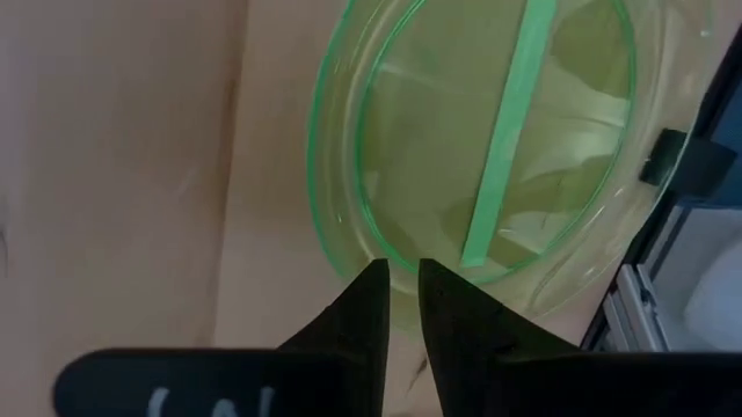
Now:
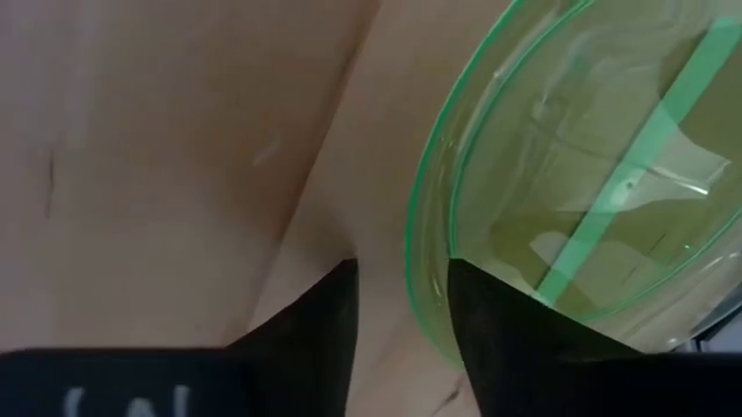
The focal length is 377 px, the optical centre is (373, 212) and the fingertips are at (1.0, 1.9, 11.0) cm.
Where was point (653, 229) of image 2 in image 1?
[547, 191]
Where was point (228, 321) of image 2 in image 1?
[194, 332]
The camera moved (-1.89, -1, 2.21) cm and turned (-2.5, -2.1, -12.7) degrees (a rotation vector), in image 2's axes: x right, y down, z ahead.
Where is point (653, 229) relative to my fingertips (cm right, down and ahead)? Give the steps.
In image 1: (547, 191)
Lens distortion: small
Corrected for the turn = (547, 191) rotated by (2.5, 2.1, 12.7) degrees = (566, 215)
Shift in x = 566 - 653 = -87 px
Pixels from centre = 566 - 373 = 193 px
Depth = (focal length * move right - pixels from centre * move ahead) / shift = (377 * (-1.89) - 193 * 2.21) / (-87) = (-712.53 - 426.53) / (-87) = -1139.06 / (-87) = 13.1 cm
Right of the camera ~ 9.9 cm
Down from the camera ~ 0.6 cm
Offset = (right, down, depth) - fingertips = (9.9, 0.6, 13.1) - (1.0, 1.9, 11.0) = (8.9, -1.3, 2.1) cm
Between the fingers? no
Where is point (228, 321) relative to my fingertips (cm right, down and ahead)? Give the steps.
In image 1: (194, 332)
Lens distortion: small
Corrected for the turn = (194, 332) rotated by (2.5, 2.1, 12.7) degrees = (193, 273)
Shift in y = 273 - 321 = -48 px
Pixels from centre = 273 - 212 = 61 px
Depth = (focal length * move down - pixels from centre * move ahead) / shift = (377 * (-1) - 61 * 2.21) / (-48) = (-377 - 134.81) / (-48) = -511.81 / (-48) = 10.7 cm
Right of the camera = (x - centre x) * depth / focal length = (228 - 373) * 10.7 / 377 = -4.1 cm
Down from the camera = (y - centre y) * depth / focal length = (321 - 212) * 10.7 / 377 = 3.1 cm
Offset = (right, down, depth) - fingertips = (-4.1, 3.1, 10.7) - (1.0, 1.9, 11.0) = (-5.1, 1.2, -0.3) cm
Between the fingers? no
